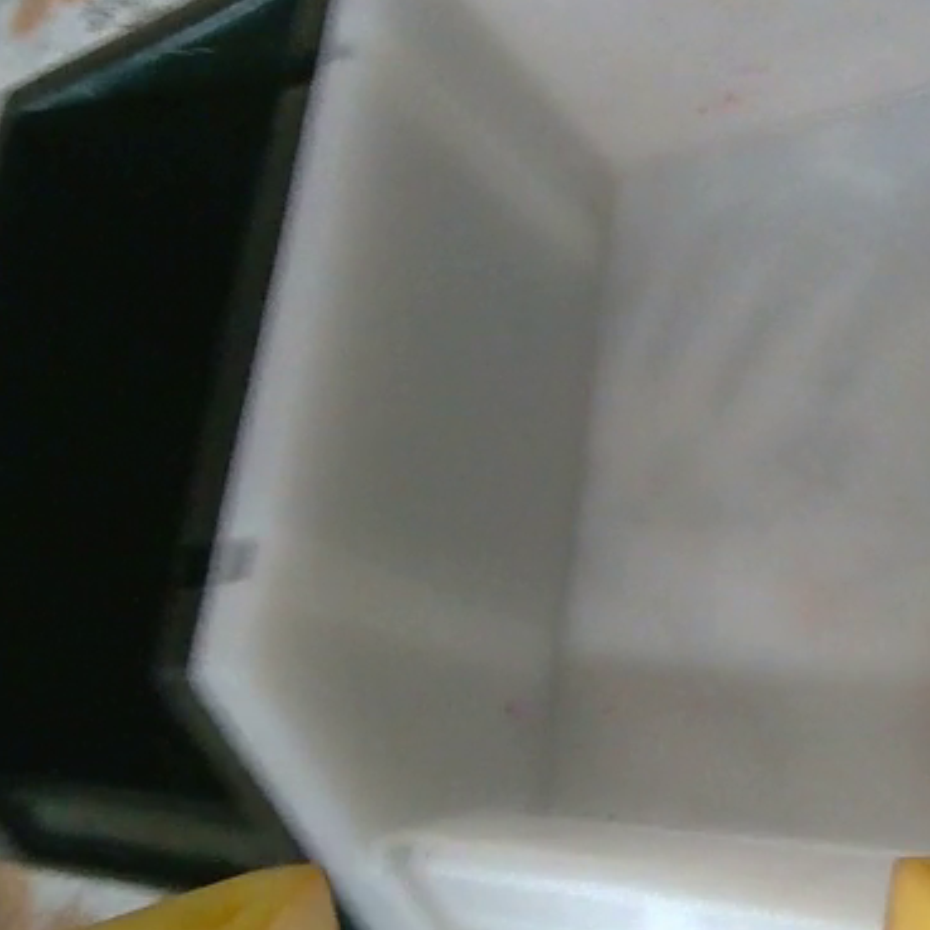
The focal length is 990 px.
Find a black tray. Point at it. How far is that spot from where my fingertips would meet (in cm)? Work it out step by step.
Where the fingertips would meet: at (612, 911), depth ≈ 9.3 cm
Black tray: at (64, 437), depth ≈ 23.7 cm
Forward = object depth - fingertip depth = 23.7 - 9.3 = 14.4 cm
Right of the fingertips ≈ -13.1 cm
Down from the fingertips ≈ -6.0 cm
Total distance = √(forward² + right² + down²) = √(14.4² + (-13.1)² + (-6.0)²) = 20.4 cm
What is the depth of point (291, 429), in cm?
14.5
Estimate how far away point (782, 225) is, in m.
0.201
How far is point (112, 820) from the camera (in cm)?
19.7
